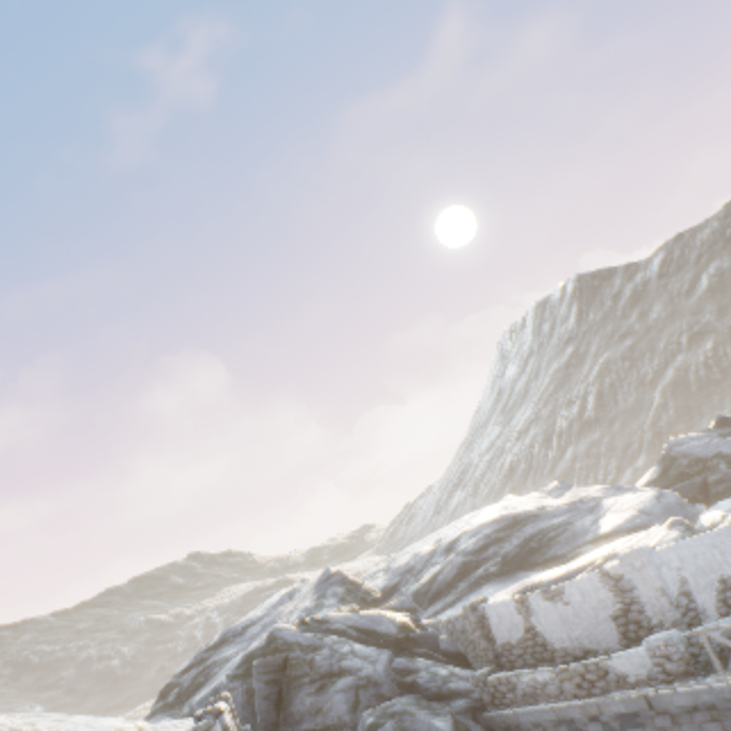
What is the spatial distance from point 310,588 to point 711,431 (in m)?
23.2

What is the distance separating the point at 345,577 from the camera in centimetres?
3368

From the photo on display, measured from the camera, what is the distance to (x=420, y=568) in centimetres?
3609

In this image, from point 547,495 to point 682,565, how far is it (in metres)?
20.4

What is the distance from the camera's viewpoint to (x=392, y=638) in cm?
2483

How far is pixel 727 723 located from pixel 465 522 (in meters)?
23.0

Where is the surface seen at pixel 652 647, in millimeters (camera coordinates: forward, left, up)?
(17895, -6649, -6946)

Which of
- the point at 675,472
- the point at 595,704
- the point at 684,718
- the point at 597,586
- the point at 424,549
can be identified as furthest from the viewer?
the point at 675,472

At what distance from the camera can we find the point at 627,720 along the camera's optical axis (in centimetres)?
1840

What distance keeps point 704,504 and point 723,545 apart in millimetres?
20262

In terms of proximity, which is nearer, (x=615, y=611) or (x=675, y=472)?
(x=615, y=611)

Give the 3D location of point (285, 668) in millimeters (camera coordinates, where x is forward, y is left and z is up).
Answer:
(24503, 2903, -10970)

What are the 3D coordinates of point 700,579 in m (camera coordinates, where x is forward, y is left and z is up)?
(19.76, -8.36, -5.77)

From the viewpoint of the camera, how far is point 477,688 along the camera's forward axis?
73.4 ft

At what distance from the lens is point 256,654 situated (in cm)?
2555

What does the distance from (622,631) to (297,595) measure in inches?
691

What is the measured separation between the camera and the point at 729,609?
19.7 m

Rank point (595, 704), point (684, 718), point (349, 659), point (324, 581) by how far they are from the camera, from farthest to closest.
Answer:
point (324, 581), point (349, 659), point (595, 704), point (684, 718)

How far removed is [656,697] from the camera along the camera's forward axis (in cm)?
1763

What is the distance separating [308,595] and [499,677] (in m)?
12.2

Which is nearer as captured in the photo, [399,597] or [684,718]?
[684,718]

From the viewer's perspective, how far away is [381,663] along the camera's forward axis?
23.2 meters

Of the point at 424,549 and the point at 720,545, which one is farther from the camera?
the point at 424,549
